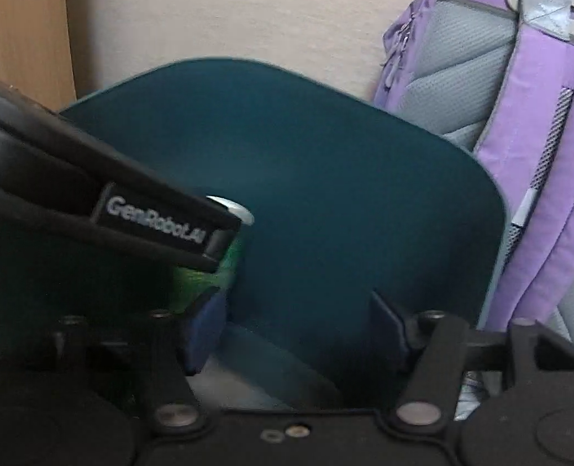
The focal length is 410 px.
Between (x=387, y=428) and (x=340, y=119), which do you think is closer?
(x=387, y=428)

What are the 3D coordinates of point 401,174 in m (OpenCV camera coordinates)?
(0.070, -0.036, 0.245)

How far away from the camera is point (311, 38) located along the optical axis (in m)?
0.484

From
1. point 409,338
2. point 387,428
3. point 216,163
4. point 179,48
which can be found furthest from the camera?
point 179,48

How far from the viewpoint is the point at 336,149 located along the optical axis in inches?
10.37

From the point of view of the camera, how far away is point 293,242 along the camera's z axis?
12.78 inches

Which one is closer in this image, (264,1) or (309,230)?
(309,230)

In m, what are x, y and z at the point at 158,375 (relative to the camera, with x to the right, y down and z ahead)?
(-0.023, 0.026, 0.070)

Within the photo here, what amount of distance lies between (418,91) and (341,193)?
0.145m

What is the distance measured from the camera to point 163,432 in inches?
2.15

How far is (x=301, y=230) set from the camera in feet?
1.031

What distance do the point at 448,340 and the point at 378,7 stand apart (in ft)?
1.476

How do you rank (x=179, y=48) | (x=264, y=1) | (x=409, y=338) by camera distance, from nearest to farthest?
(x=409, y=338)
(x=264, y=1)
(x=179, y=48)

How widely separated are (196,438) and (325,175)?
238mm

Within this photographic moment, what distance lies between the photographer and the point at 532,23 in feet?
0.888

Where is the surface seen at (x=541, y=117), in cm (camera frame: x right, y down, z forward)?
(20.8, -9.1, 27.9)

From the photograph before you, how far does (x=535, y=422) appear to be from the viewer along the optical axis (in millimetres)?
50

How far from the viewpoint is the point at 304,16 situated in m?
0.466

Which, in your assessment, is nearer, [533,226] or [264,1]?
[533,226]

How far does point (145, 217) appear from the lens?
0.091 meters

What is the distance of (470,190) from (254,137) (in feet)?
0.506

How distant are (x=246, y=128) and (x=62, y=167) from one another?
22.6cm

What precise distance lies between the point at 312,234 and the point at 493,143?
0.156m
